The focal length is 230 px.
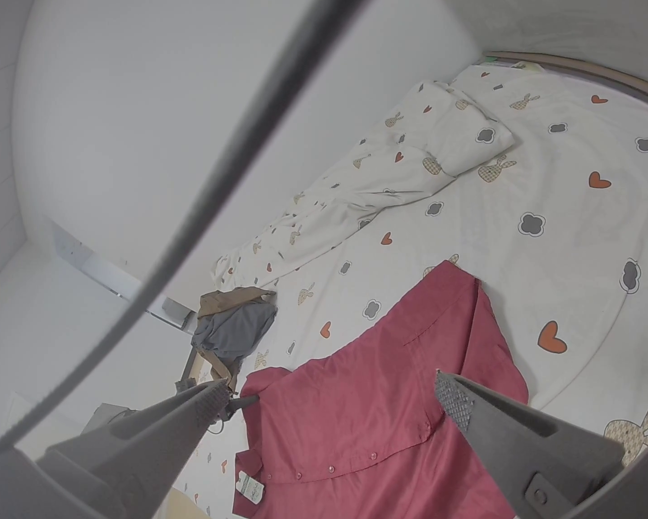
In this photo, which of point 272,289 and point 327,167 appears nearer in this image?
point 272,289

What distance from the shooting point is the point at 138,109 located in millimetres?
928

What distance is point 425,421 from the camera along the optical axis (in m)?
0.262

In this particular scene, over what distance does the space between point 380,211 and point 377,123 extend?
567 mm

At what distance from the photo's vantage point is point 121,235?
5.182 ft

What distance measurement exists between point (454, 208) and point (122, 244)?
7.706 feet

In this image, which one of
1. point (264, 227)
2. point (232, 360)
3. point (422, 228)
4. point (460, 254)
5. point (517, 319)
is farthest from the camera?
point (264, 227)

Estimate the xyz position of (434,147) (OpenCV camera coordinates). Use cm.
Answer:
(27.5, -28.4, 52.2)

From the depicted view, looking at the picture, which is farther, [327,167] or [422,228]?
[327,167]

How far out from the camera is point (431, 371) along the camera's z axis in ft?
0.999

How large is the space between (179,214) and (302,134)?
0.966 metres

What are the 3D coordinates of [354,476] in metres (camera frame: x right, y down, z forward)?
(0.046, 0.339, 0.280)

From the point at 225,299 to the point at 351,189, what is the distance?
588 mm

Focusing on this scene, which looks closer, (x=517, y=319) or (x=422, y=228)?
(x=517, y=319)

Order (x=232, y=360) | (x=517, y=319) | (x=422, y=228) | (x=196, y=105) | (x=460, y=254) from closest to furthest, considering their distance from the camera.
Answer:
1. (x=517, y=319)
2. (x=460, y=254)
3. (x=422, y=228)
4. (x=232, y=360)
5. (x=196, y=105)

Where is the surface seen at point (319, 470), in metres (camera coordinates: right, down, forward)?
(-0.012, 0.378, 0.328)

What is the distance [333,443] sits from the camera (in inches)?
13.67

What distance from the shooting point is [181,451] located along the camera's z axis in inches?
2.09

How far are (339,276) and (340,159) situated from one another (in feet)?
2.303

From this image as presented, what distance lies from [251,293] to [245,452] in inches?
21.58

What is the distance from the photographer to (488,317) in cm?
27.8

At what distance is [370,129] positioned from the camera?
95.6 cm

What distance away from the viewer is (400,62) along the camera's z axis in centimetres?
79.3
